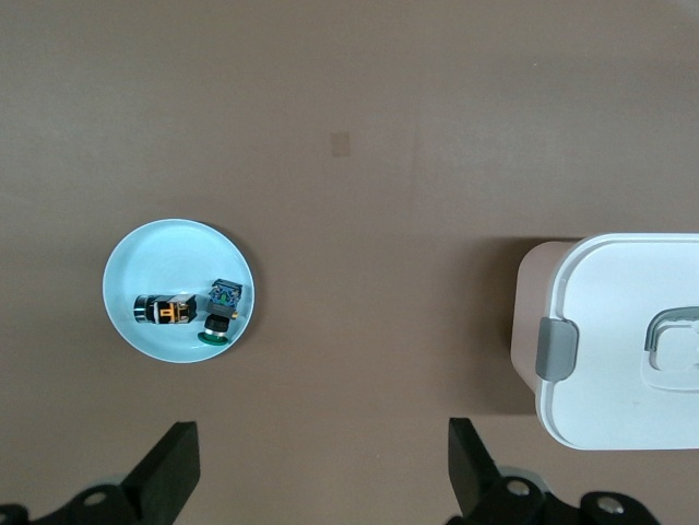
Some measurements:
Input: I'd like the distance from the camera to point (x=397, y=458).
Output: Roughly 60.5 centimetres
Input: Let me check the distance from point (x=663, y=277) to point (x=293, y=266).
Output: Roughly 40.9 centimetres
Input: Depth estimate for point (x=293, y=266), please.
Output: Roughly 54.8 centimetres
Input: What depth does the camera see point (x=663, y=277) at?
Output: Roughly 41.9 centimetres
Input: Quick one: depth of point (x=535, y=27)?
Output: Roughly 51.7 centimetres
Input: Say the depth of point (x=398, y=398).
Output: Roughly 58.9 centimetres
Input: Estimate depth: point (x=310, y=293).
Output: Roughly 55.6 centimetres
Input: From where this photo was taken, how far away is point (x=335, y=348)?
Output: Roughly 57.1 centimetres
